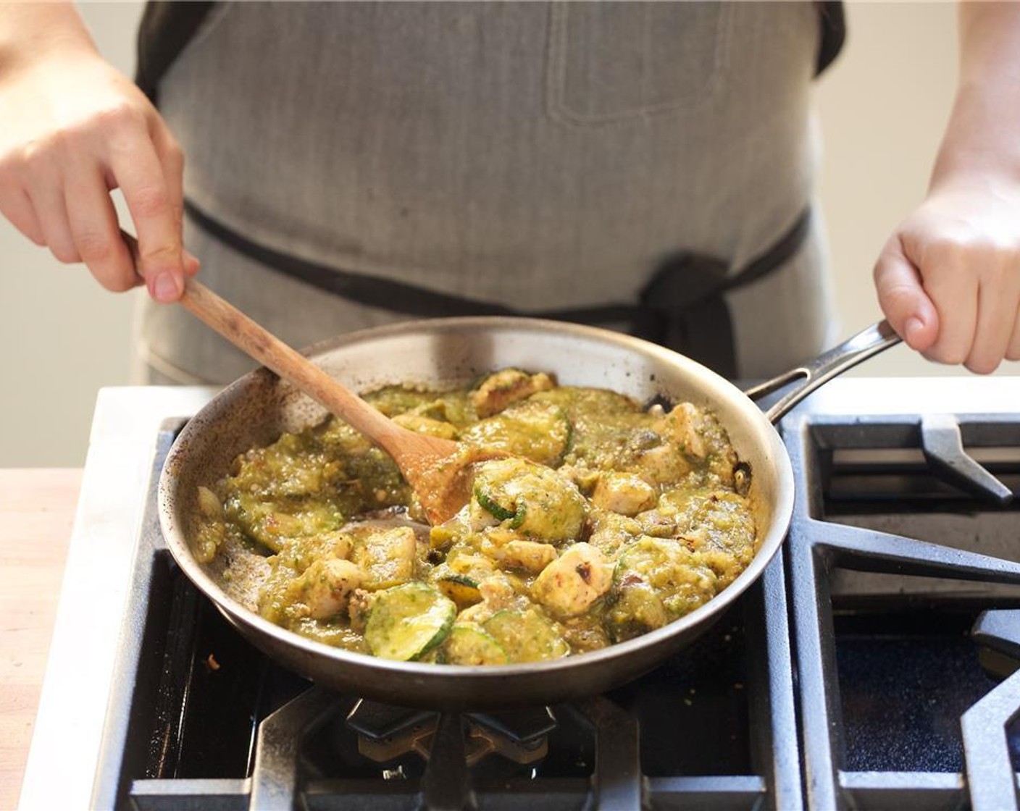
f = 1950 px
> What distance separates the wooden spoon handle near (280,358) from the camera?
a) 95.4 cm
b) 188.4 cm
a
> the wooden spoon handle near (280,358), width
1.4 cm
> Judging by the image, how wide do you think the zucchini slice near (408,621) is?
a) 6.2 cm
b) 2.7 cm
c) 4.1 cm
c
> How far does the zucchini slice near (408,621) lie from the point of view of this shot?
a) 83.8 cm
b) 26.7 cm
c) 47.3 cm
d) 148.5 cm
a
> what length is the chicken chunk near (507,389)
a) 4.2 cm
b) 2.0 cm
a
